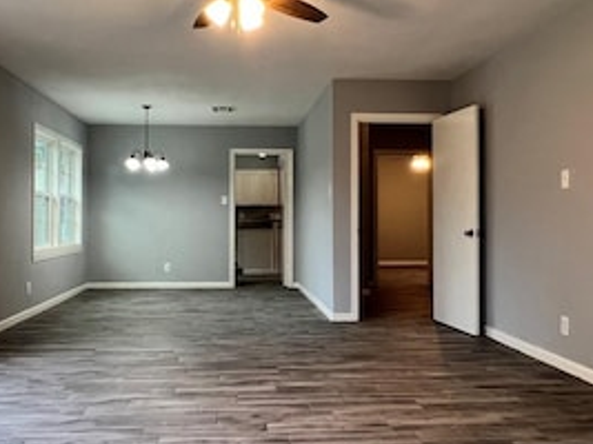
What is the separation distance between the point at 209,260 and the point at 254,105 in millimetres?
2668

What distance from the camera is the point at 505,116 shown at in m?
4.84

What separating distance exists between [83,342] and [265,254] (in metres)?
5.43

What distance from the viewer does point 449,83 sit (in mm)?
5944

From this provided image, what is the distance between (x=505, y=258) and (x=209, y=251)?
15.9 ft

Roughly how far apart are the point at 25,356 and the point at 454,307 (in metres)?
3.78

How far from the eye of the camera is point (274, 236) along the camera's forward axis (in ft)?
33.0

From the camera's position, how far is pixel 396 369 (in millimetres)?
4048

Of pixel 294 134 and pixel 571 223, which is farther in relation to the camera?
pixel 294 134

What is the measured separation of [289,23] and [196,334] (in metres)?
2.83

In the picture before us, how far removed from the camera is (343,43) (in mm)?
4594

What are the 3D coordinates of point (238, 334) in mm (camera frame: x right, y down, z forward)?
(-542, 1018, 5272)

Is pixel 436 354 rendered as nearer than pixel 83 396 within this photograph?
No

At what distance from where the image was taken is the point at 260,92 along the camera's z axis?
634 cm

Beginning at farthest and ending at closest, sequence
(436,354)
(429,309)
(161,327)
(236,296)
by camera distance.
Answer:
(236,296) → (429,309) → (161,327) → (436,354)

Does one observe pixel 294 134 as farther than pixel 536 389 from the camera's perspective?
Yes

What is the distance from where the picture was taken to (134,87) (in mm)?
6075

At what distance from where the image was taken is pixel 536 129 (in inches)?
172

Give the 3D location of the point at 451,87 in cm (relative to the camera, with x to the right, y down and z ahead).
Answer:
(156, -137, 591)

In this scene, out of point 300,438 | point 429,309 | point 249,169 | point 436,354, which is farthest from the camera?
point 249,169

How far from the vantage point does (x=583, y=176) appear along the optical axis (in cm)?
381

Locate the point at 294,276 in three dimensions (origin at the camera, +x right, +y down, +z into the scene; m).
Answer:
(-0.06, 0.82, 8.78)

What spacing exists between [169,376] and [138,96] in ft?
12.5
